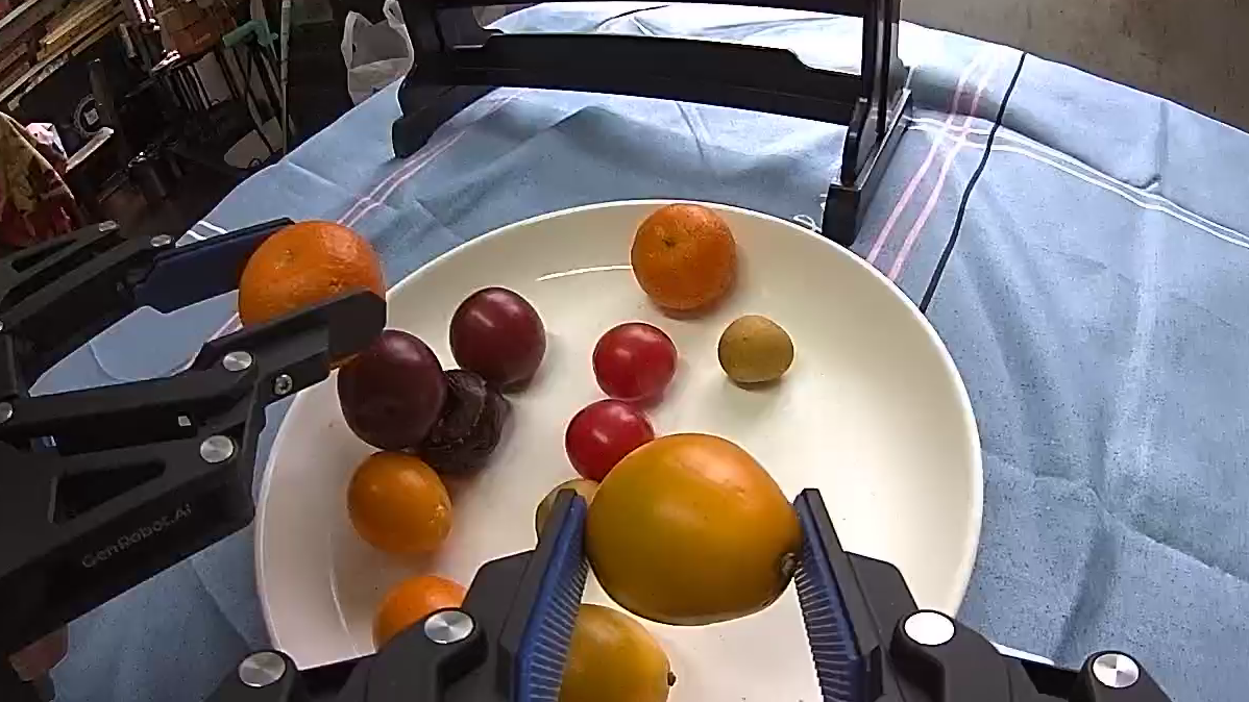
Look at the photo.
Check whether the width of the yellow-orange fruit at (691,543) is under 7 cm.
yep
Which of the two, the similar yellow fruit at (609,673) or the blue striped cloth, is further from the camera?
the blue striped cloth
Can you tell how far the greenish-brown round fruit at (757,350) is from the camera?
23.5 cm
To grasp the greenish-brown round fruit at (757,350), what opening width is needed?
2.8 cm
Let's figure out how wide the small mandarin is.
4.5 cm
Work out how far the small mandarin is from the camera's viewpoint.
25.4 cm
